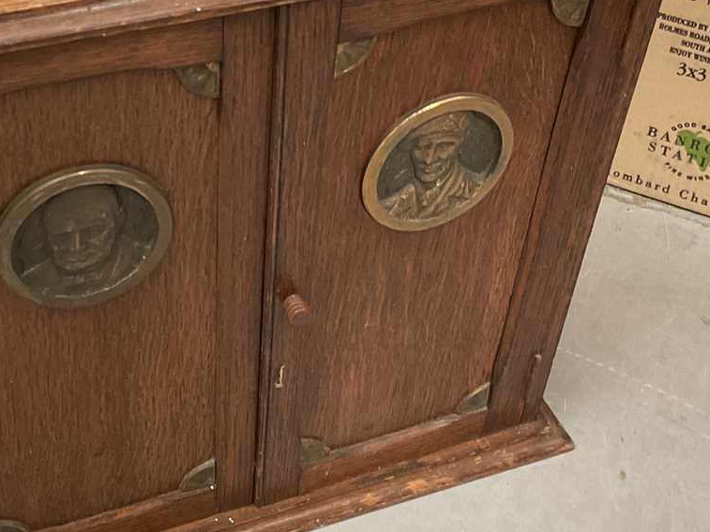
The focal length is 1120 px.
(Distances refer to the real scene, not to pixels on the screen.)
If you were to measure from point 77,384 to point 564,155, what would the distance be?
63 centimetres

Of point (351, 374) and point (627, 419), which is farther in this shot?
point (627, 419)

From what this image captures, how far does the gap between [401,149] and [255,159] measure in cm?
17

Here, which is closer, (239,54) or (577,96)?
(239,54)

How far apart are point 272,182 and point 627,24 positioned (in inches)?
16.7

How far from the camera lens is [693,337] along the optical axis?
1.92 meters

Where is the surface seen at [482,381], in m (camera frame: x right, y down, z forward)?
(0.18, 0.16, 1.62)

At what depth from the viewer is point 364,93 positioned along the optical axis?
116 centimetres

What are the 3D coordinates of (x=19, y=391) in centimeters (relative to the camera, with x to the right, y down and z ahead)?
(-38, 14, 124)

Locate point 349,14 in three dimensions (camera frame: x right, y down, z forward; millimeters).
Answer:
(-5, -242, 1071)

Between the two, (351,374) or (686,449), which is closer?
(351,374)

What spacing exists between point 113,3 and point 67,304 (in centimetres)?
35

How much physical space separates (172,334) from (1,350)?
20 centimetres

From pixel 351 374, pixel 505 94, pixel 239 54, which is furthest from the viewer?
pixel 351 374

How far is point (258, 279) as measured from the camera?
4.20 feet

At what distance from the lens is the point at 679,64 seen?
1992 mm

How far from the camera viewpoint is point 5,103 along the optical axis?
990 mm

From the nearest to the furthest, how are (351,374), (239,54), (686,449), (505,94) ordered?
1. (239,54)
2. (505,94)
3. (351,374)
4. (686,449)

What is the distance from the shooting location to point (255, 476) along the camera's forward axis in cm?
153

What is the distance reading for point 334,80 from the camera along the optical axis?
1123 millimetres

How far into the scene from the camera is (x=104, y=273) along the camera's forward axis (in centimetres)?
116

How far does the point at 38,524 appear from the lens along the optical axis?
4.64ft

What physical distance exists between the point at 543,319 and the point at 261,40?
0.67 meters
